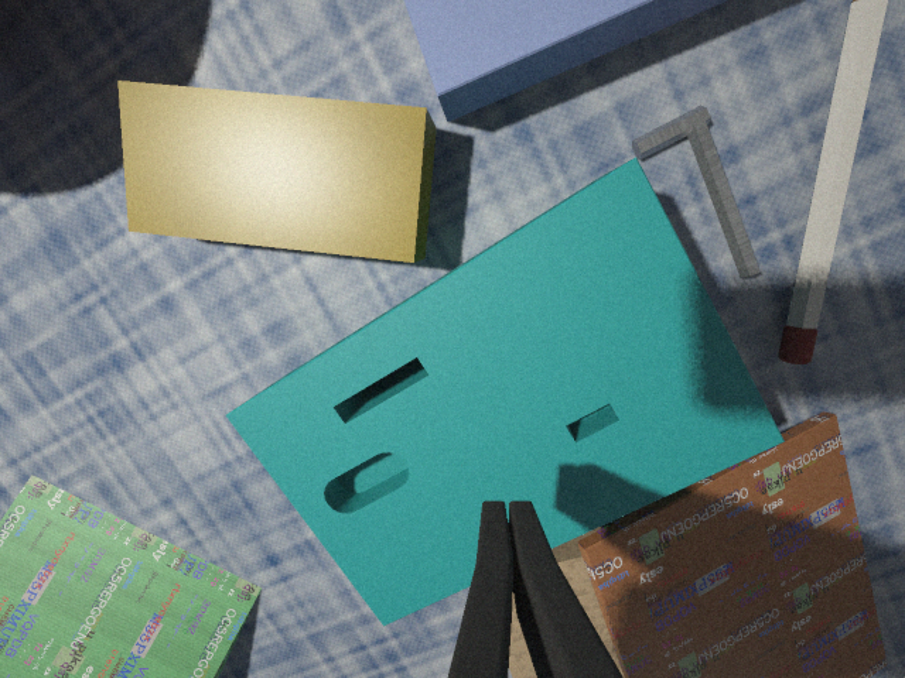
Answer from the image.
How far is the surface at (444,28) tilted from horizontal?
0°.

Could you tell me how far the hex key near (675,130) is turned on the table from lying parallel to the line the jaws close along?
64°.

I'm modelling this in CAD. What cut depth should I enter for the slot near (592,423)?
1.0 cm.

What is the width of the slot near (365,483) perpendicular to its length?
1.3 cm.

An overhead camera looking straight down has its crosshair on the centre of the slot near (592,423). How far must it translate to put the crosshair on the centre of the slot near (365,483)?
7.2 cm.

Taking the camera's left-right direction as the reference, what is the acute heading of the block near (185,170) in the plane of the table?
6°.

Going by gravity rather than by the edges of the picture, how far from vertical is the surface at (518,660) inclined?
90°.

